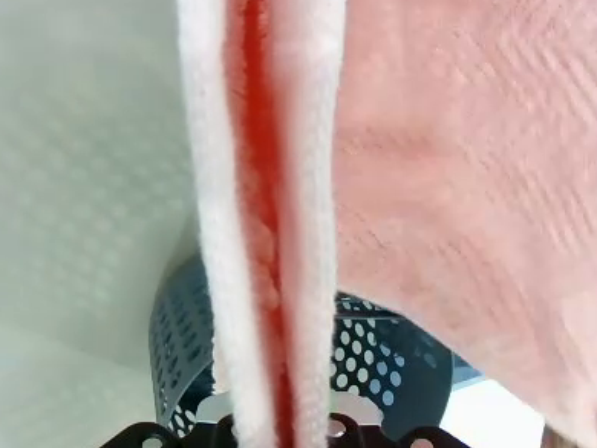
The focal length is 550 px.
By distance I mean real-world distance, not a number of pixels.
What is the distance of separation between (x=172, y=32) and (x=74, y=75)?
9.2cm

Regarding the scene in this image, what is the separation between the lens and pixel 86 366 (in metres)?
0.515

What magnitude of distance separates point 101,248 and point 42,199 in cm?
7.2

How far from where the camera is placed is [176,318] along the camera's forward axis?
17.91 inches

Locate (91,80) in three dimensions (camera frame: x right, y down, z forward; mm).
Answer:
(-174, -122, 436)

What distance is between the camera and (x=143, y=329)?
1.734ft

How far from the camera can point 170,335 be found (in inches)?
17.67

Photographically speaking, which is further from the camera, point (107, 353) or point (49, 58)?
point (107, 353)

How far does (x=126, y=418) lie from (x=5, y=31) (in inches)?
15.93

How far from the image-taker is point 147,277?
1.682 ft

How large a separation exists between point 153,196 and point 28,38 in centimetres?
18.0

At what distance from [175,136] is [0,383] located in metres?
0.302

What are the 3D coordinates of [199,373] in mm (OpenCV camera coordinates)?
(-69, 106, 376)

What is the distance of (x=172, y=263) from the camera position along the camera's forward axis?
1.698 feet

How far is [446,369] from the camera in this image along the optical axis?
45.0cm

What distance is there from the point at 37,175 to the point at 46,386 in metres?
0.218

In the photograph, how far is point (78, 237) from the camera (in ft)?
1.554

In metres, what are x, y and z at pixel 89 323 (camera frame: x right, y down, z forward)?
(-0.200, 0.096, 0.502)

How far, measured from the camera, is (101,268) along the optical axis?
491 millimetres
